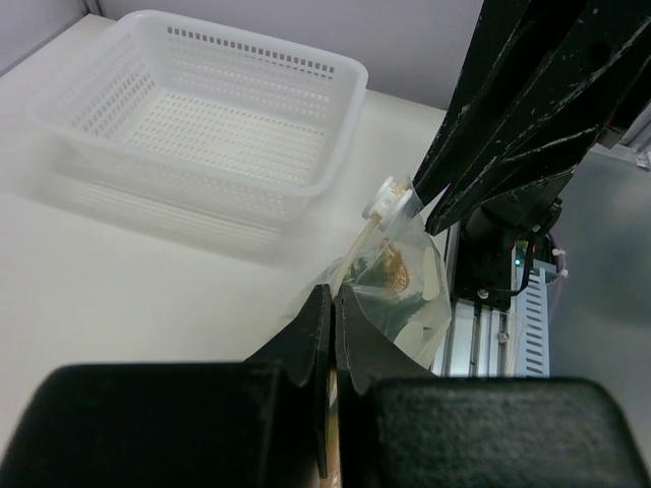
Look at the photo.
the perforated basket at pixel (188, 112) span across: 34.9cm
